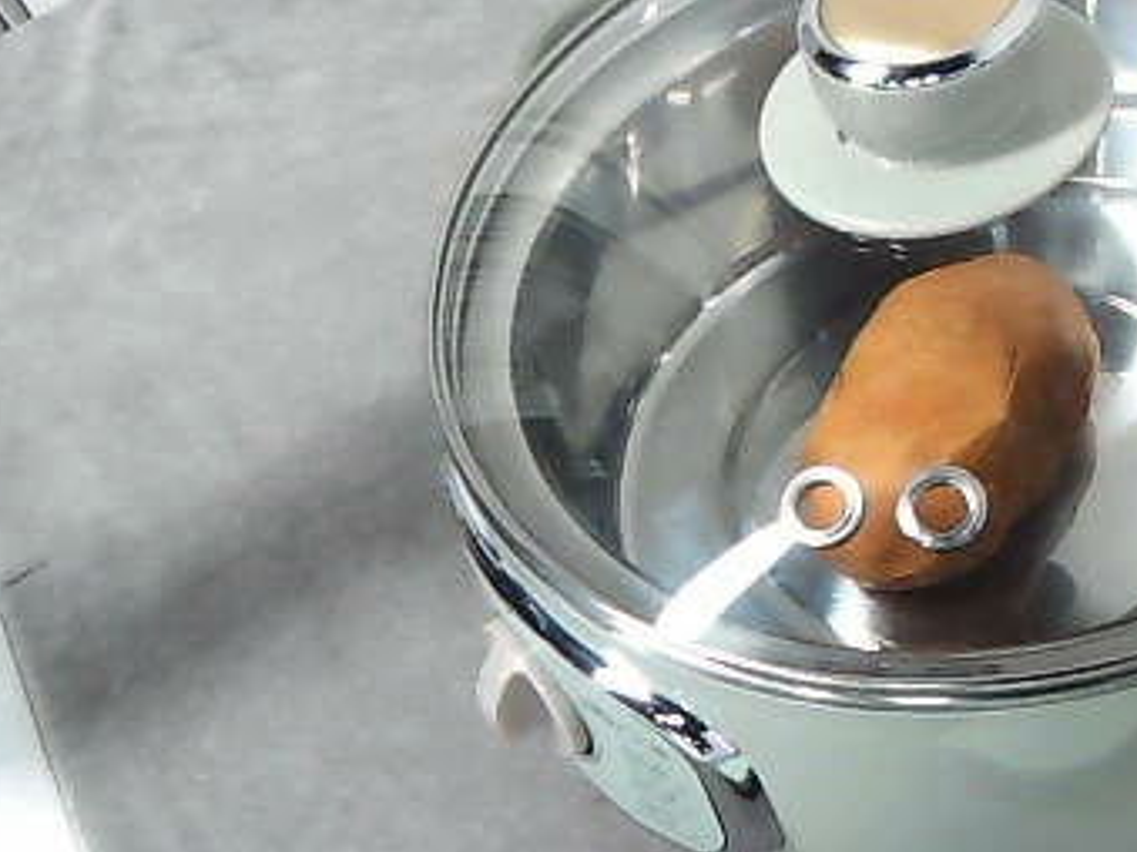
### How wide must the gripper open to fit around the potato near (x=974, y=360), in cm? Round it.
6 cm.

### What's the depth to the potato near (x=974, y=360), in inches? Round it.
14 in.

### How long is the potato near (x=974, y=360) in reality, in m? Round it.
0.09 m.

